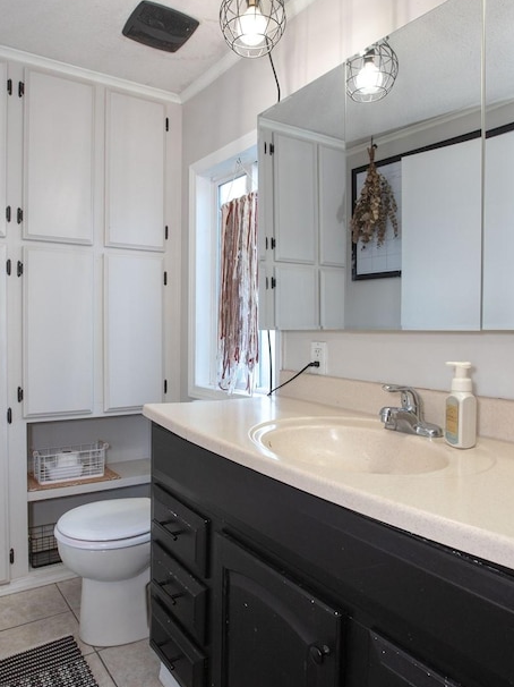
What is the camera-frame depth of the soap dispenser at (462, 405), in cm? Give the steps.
Opposite edges: (460, 361), (460, 449)
Actual size parallel to the image plane ≈ 20.3 cm
Apparent size = 449 − 361 = 88 px
Focal length ≈ 480 px
Depth = focal length × actual size ÷ apparent size = 480 × 20.3 ÷ 88 = 110.7 cm
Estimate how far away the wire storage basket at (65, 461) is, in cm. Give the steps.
Opposite edges: (32, 469), (106, 459)
Actual size parallel to the image plane ≈ 37.6 cm
Apparent size = √((106 − 32)² + (469 − 459)²) = 75 px
Depth = focal length × actual size ÷ apparent size = 480 × 37.6 ÷ 75 = 240.6 cm
